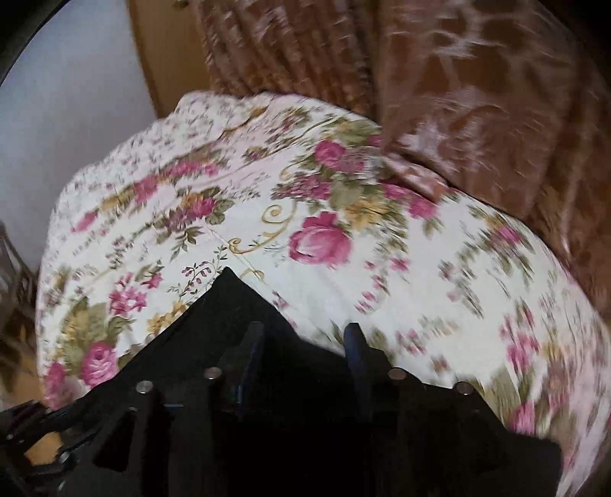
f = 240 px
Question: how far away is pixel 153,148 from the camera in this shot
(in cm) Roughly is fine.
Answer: 37

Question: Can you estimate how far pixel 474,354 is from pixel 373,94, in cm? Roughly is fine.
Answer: 37

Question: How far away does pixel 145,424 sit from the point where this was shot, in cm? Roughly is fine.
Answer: 5

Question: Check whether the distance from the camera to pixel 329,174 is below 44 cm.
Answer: yes

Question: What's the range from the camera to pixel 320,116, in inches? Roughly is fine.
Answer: 13

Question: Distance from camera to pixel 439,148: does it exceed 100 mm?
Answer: yes

